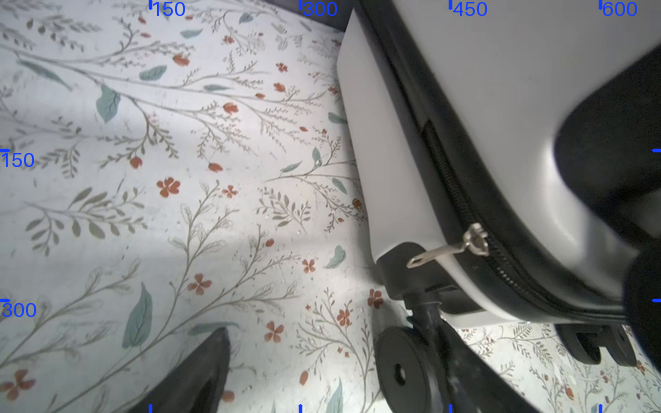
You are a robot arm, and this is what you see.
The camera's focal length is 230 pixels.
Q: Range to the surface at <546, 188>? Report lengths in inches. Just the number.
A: 3.6
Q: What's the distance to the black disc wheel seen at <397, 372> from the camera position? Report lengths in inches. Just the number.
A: 6.6
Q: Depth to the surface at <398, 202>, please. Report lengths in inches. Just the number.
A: 6.8
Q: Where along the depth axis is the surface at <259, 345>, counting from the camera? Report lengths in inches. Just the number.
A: 6.4
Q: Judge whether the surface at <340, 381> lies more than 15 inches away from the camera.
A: no
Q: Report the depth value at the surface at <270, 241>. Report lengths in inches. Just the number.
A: 7.9
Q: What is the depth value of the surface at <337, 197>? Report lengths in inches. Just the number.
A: 9.8
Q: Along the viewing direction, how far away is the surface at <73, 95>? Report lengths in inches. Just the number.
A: 7.5
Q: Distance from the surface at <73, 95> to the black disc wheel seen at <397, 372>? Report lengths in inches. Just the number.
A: 12.9
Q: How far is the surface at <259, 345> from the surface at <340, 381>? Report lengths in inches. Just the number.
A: 2.6
